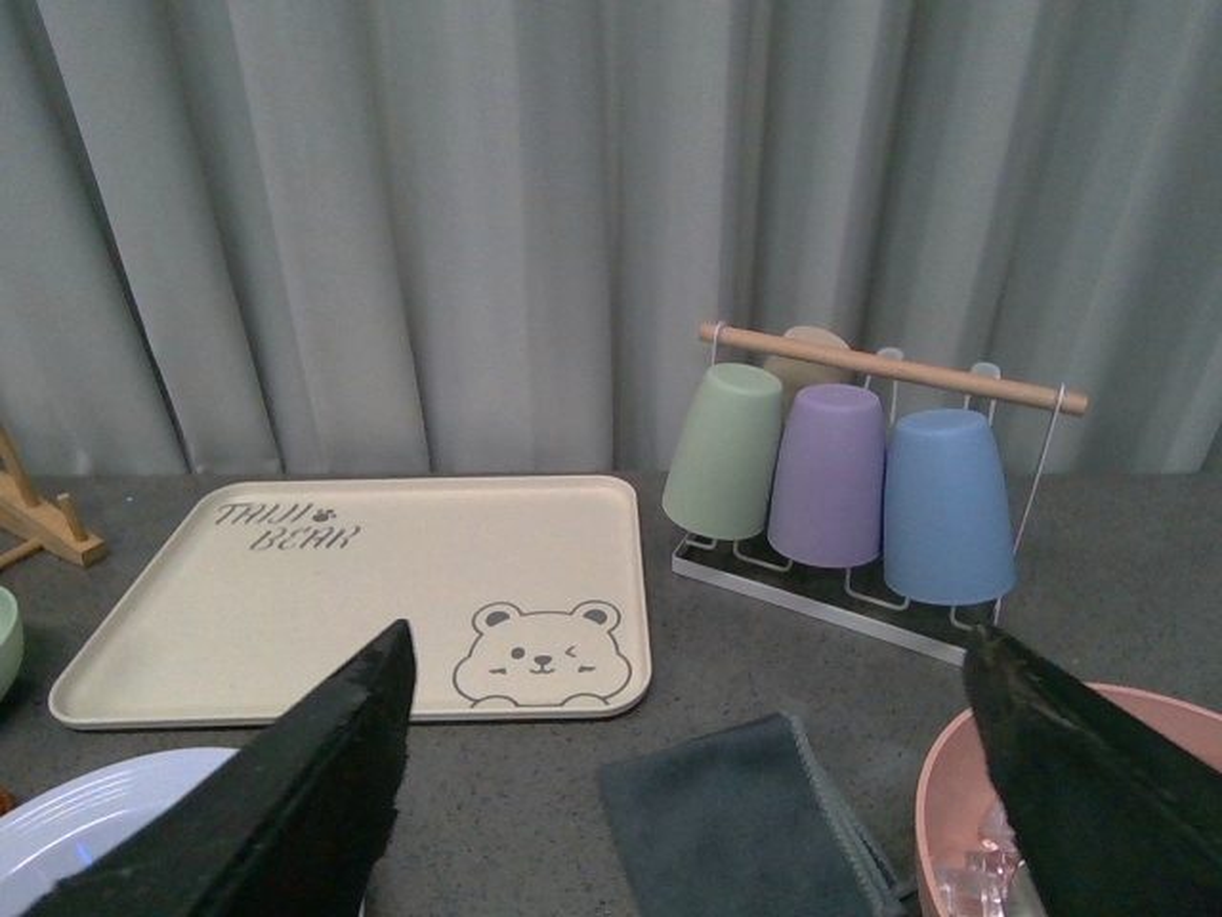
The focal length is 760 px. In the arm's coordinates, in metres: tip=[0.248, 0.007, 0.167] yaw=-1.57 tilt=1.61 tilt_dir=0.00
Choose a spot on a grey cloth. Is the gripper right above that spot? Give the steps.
Grey cloth: pixel (736, 818)
Where the gripper would land: below the image
Error right in the image ≈ 0.049 m
Error up in the image ≈ 0.187 m
Image right, in the arm's axes = (cos(yaw), sin(yaw)) = (cos(-1.57), sin(-1.57)) = (0.001, -1.000)
Image up, in the arm's axes = (-sin(yaw), cos(yaw)) = (1.000, 0.001)
Move = error right × image right + error up × image up = 0.049 × (0.001, -1.000) + 0.187 × (1.000, 0.001) = (0.187, -0.049) m
Target = tip + move = (0.248, 0.007) + (0.187, -0.049) = (0.435, -0.042) m
Distance to move = √(0.187² + (-0.049)²) = 0.193 m
Lined up (within 0.02 m)? 0.193 ≥ 0.02, so no
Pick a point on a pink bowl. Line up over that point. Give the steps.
Pink bowl: pixel (955, 803)
Where the gripper would land: below the image
Error right in the image ≈ 0.143 m
Error up in the image ≈ 0.157 m
Image right, in the arm's axes = (cos(yaw), sin(yaw)) = (cos(-1.57), sin(-1.57)) = (0.001, -1.000)
Image up, in the arm's axes = (-sin(yaw), cos(yaw)) = (1.000, 0.001)
Move = error right × image right + error up × image up = 0.143 × (0.001, -1.000) + 0.157 × (1.000, 0.001) = (0.157, -0.143) m
Target = tip + move = (0.248, 0.007) + (0.157, -0.143) = (0.405, -0.136) m
Distance to move = √(0.157² + (-0.143)²) = 0.212 m
Lined up to begin with (within 0.02 m)? 0.212 ≥ 0.02, so no
